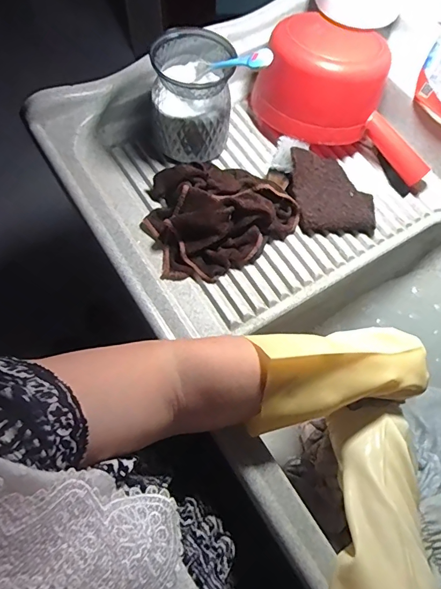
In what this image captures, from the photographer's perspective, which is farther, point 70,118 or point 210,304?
point 70,118

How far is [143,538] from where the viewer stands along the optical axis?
0.256 m

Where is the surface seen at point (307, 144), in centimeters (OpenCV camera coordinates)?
(12.0, -20.6, 57.8)

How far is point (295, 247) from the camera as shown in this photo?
0.537m

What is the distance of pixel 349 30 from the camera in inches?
22.13

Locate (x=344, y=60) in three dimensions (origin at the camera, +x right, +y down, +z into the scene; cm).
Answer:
(15.5, -29.4, 52.6)

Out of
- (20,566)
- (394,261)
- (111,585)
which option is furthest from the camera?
(394,261)

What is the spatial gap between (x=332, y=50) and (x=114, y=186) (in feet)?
1.074

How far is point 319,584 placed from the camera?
35.4 cm

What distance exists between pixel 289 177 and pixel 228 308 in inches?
7.96

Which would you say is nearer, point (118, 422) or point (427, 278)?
point (118, 422)

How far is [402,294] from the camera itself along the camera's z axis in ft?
2.084

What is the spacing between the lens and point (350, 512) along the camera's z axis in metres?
0.370

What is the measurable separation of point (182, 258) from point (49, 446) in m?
0.294

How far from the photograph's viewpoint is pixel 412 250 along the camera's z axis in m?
0.614

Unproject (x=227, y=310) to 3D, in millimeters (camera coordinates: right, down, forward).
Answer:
(8, 18, 485)

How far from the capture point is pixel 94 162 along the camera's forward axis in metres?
0.549

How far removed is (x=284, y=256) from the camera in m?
0.531

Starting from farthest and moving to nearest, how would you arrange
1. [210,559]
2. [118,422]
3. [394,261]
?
[394,261], [210,559], [118,422]

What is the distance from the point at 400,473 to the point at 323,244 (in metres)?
0.280

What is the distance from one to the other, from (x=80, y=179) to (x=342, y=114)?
0.340 m

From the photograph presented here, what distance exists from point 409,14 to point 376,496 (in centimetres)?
65.5

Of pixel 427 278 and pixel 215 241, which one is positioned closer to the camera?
pixel 215 241
